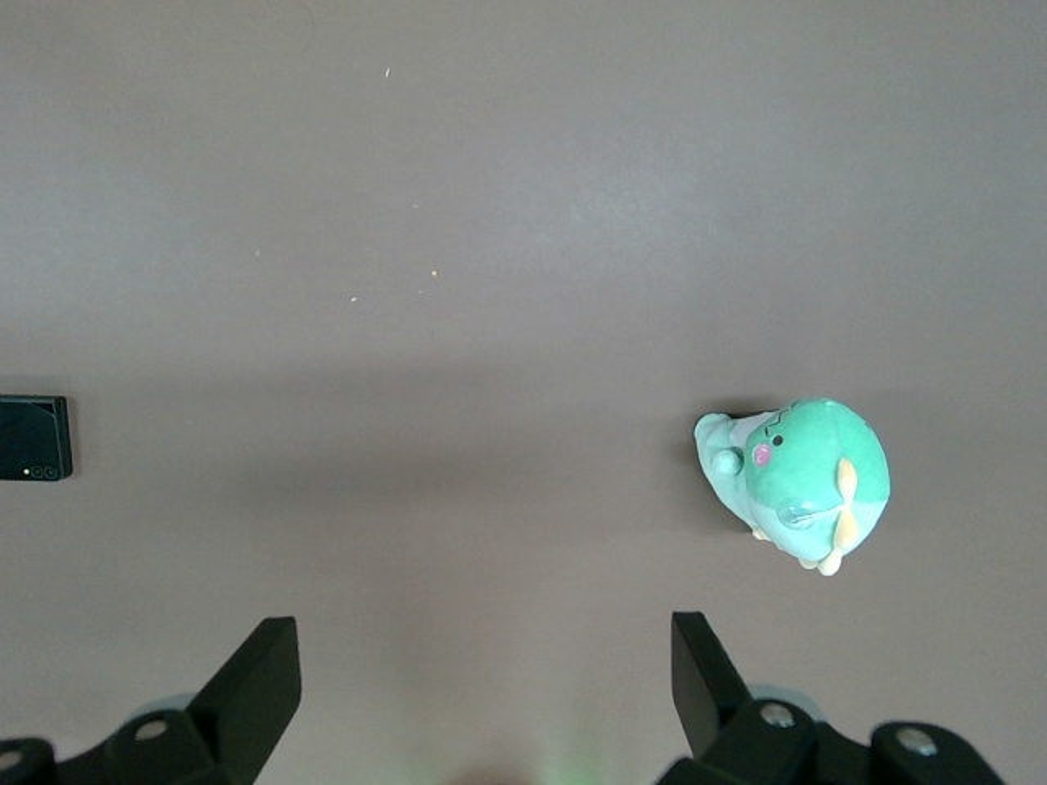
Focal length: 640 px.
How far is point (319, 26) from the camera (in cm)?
55.7
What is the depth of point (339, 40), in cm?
55.9
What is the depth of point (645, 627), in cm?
66.3
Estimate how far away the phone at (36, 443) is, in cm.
64.0
